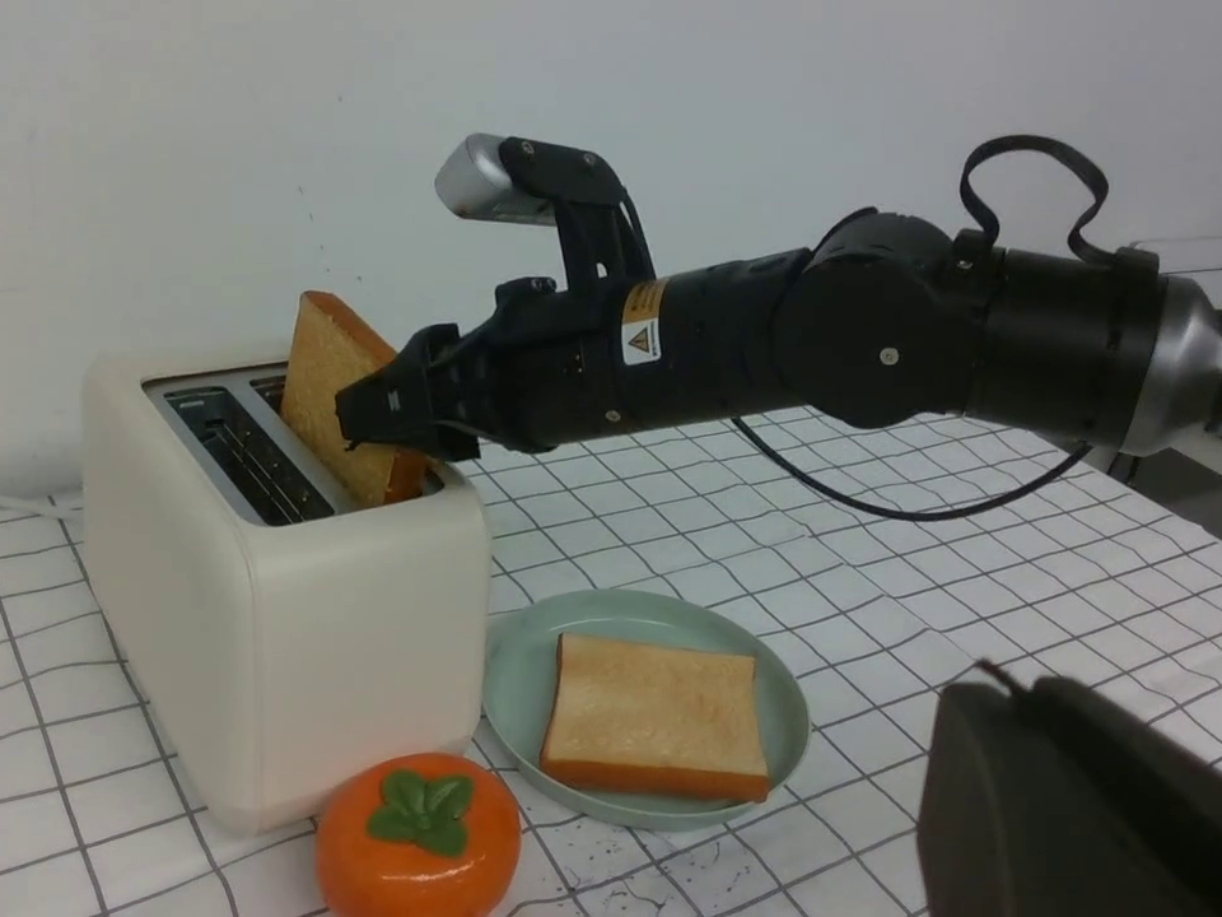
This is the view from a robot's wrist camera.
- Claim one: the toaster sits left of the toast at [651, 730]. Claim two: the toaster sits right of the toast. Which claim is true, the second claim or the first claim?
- the first claim
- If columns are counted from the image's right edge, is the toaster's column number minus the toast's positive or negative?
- positive
